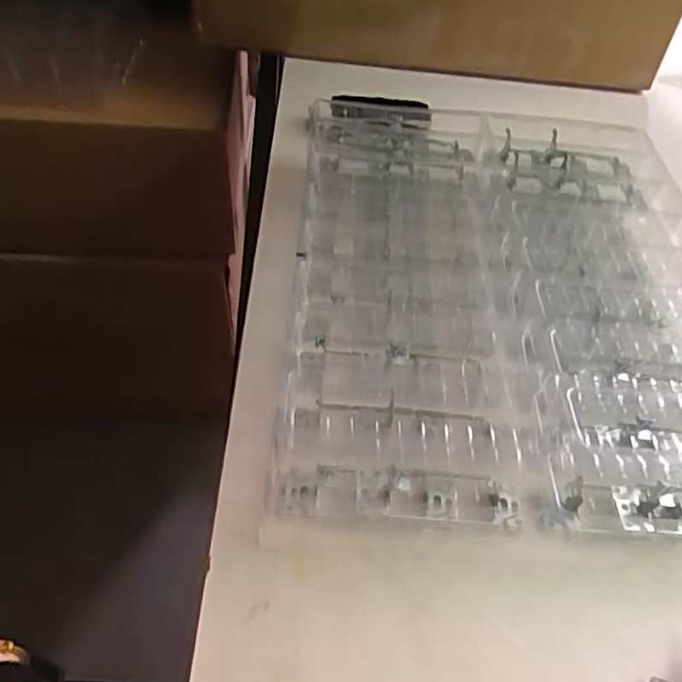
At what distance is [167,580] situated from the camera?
1.27 metres

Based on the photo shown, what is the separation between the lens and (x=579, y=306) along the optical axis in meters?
0.46

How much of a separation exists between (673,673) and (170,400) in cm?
108.5

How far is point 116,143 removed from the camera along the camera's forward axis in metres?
0.86

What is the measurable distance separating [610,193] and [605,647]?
1.308 feet

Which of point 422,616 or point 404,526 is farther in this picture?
point 404,526

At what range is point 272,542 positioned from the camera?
0.34m

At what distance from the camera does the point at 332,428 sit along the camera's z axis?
0.39 m

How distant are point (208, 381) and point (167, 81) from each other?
0.53 meters

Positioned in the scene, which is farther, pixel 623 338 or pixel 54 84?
pixel 54 84

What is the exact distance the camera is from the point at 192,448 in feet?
4.18

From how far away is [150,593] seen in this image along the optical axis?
1.27m

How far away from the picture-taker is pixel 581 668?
0.30 m

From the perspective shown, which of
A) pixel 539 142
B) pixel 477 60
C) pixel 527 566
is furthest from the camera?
pixel 477 60

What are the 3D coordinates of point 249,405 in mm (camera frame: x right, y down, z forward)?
(-64, 47, 425)

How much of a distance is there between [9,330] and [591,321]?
1006 millimetres

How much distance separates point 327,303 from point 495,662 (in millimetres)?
282

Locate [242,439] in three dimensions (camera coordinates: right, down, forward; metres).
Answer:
(-0.067, 0.069, 0.411)

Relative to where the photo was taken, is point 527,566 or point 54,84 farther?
point 54,84

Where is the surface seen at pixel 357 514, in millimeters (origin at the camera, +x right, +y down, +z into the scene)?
(11, 106, 353)

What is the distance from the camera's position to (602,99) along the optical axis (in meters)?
0.77

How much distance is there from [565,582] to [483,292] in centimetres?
24.0

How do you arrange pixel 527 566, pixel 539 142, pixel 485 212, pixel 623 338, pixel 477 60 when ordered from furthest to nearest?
pixel 477 60, pixel 539 142, pixel 485 212, pixel 623 338, pixel 527 566
